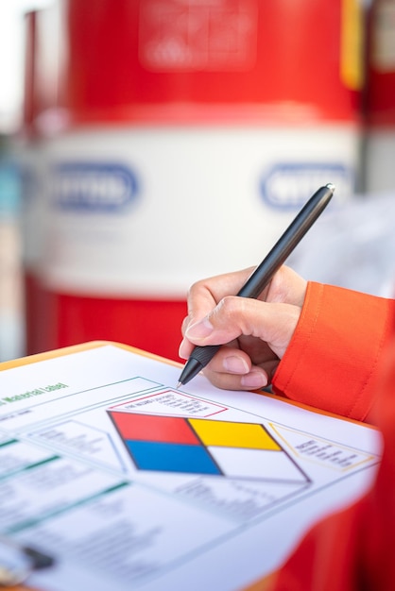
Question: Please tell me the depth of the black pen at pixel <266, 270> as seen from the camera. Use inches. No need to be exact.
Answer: 24 in.

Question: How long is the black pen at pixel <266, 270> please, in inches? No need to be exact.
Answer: 5 in.

